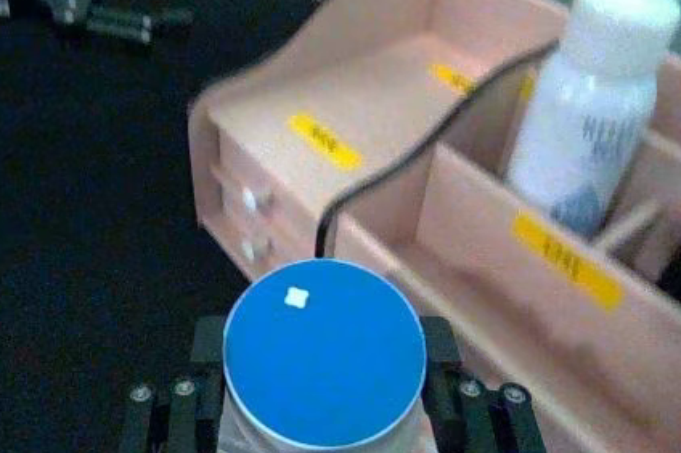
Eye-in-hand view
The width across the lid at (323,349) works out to 45 millimeters.
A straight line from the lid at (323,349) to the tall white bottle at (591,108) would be 148 millimeters long.
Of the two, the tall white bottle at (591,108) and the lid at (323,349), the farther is the tall white bottle.
